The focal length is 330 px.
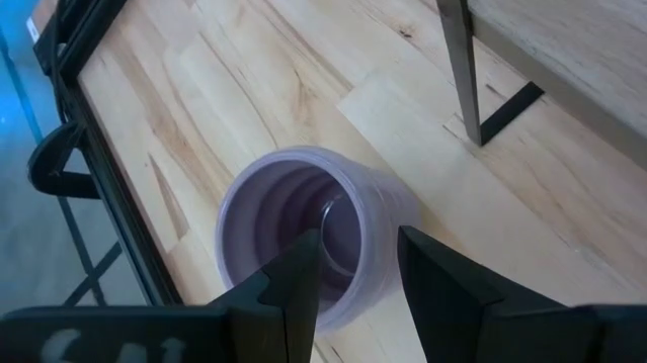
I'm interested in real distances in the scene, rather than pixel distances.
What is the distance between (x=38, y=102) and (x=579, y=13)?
2.973m

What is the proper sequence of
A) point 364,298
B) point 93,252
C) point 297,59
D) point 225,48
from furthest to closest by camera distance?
1. point 93,252
2. point 225,48
3. point 297,59
4. point 364,298

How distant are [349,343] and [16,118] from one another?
310.4 centimetres

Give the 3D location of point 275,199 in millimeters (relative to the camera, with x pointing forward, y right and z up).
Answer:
(185, -27, -10)

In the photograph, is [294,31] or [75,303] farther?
[75,303]

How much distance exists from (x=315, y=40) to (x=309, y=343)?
0.824ft

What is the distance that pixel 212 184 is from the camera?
0.309 metres

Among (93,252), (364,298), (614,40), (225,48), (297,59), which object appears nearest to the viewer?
(614,40)

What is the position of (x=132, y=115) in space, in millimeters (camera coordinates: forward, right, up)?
(377, -219, 75)

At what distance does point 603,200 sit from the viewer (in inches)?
6.99

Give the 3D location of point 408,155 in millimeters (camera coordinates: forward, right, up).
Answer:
(230, 60, 18)

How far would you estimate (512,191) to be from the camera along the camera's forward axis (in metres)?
0.198

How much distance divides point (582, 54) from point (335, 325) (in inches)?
4.82

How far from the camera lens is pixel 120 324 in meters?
0.035

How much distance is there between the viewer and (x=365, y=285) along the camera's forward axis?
126 mm

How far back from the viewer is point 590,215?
17.9 centimetres

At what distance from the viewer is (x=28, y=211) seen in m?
2.127

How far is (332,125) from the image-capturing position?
0.851ft

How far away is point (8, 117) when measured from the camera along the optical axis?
240.3 centimetres

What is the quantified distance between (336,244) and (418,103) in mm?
114

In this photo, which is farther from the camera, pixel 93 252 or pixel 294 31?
pixel 93 252

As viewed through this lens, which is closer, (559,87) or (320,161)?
(559,87)
